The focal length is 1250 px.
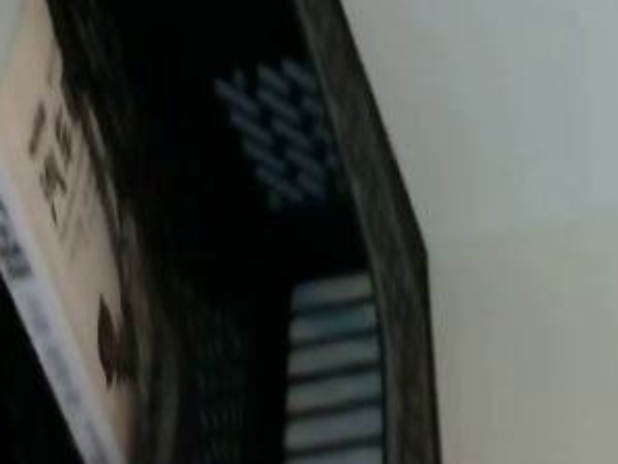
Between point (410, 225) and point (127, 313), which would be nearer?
point (127, 313)

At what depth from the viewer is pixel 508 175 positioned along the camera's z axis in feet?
2.080

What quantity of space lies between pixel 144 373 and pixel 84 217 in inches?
2.82

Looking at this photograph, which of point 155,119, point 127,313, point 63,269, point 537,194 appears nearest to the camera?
point 63,269

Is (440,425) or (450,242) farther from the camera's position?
(450,242)

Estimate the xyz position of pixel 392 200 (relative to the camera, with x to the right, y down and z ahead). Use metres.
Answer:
(0.038, -0.014, 0.576)

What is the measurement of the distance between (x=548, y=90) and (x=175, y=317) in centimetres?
21.0

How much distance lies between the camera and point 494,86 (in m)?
0.601

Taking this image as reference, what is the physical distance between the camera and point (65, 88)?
1.578 ft

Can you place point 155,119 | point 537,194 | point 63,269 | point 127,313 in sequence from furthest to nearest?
point 537,194 → point 155,119 → point 127,313 → point 63,269

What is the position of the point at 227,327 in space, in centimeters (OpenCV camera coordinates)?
(-3.9, 4.6, 59.5)

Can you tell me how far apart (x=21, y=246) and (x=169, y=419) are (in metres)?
0.116

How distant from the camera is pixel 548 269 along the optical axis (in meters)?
0.626

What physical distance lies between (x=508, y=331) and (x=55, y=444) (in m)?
0.219

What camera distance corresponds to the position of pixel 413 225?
0.628m

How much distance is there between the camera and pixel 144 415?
49.6cm

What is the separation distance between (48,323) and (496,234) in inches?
11.34

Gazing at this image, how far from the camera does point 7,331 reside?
57.9 cm

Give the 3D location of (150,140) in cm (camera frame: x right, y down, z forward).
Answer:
(-7.0, -4.1, 56.1)

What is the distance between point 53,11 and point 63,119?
45mm

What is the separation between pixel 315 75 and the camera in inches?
19.01

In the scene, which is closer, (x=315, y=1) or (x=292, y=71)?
(x=315, y=1)

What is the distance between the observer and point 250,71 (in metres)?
0.592
